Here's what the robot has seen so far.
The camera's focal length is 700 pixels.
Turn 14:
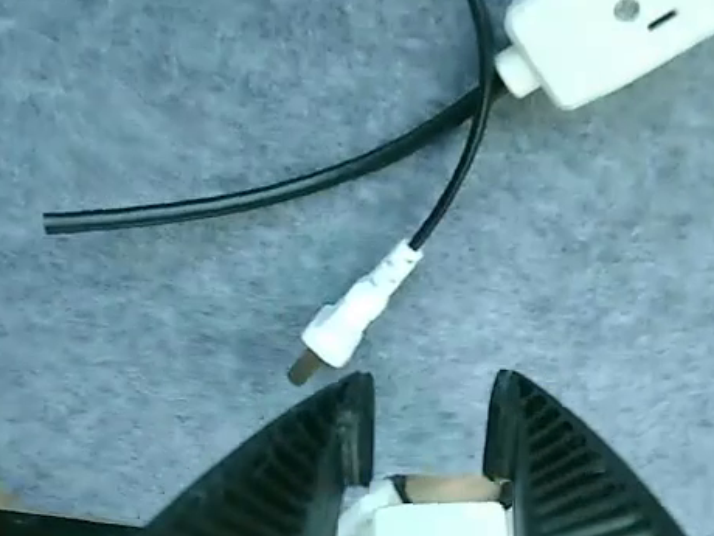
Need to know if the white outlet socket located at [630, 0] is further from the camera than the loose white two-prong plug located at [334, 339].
Nope
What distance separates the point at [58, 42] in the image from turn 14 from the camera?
18.2 cm
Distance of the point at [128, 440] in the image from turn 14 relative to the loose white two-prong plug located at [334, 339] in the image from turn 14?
9.5 cm
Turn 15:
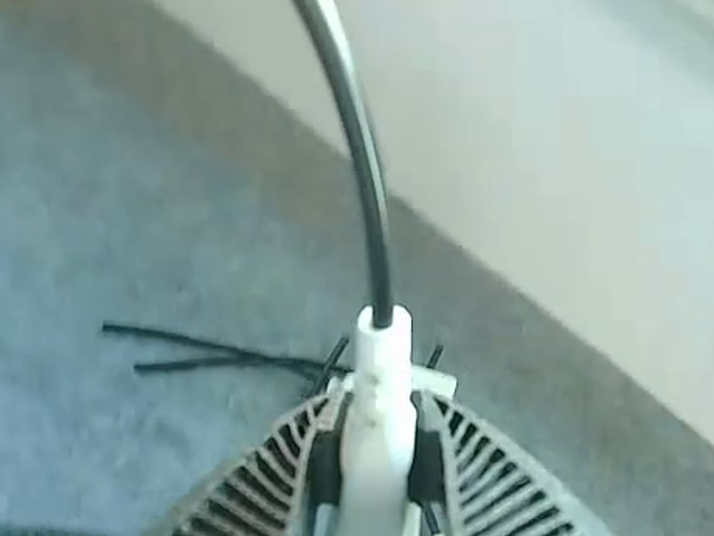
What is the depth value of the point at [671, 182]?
44.6 cm
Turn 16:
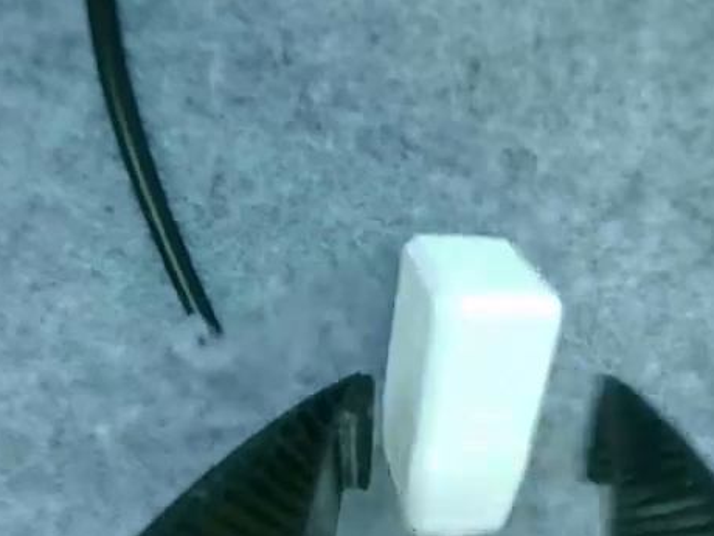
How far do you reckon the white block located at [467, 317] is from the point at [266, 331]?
5.5 cm
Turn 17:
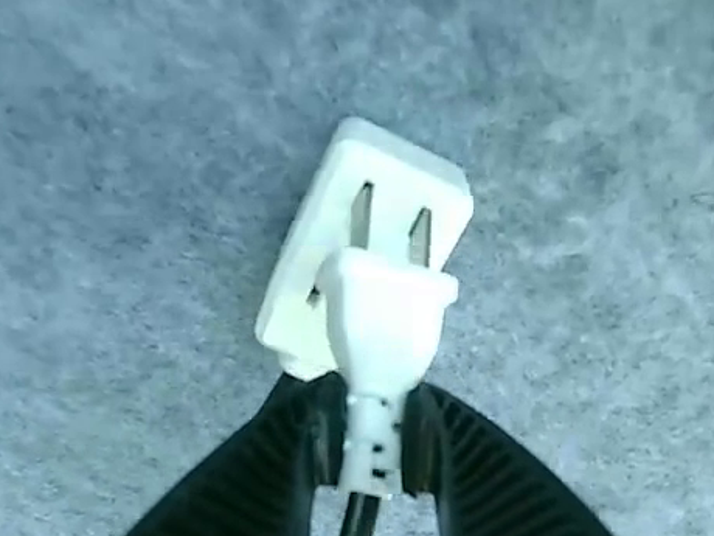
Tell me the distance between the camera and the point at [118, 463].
18.8 cm
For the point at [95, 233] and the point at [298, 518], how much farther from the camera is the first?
5.1 cm
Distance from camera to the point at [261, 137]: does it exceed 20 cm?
Nope
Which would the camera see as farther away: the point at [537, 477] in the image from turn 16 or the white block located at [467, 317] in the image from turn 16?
The point at [537, 477] in the image from turn 16
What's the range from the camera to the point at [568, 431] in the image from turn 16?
15.0 cm
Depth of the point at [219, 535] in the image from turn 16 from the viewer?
9.2 cm
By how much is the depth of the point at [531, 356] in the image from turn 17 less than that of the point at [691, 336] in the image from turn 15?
32.7 cm
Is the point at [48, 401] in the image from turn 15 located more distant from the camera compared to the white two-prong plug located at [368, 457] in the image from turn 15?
Yep
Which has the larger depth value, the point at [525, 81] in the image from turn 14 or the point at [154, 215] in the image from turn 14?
The point at [154, 215] in the image from turn 14
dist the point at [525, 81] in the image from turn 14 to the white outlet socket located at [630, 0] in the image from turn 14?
2.9 cm
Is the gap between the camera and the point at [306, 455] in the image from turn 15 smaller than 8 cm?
Nope
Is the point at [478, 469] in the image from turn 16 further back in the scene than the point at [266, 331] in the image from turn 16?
Nope
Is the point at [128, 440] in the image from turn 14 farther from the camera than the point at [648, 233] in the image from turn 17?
Yep
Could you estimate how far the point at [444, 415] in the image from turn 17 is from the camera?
11.9 cm
